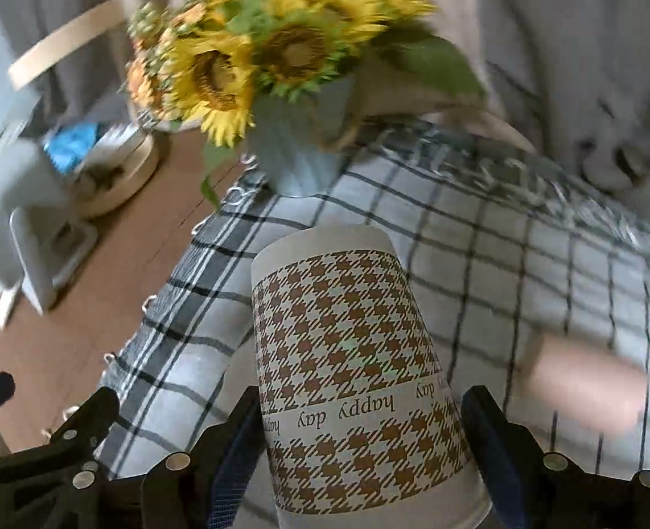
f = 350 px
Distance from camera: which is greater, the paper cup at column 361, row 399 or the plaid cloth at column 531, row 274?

The plaid cloth.

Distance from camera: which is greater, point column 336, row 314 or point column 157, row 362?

Point column 157, row 362.

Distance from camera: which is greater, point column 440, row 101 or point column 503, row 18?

Point column 440, row 101.

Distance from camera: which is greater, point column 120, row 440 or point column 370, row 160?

Point column 370, row 160.

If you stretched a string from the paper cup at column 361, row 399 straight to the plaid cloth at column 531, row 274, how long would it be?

Approx. 31.5 cm.

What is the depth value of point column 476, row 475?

Approx. 7.7 cm.

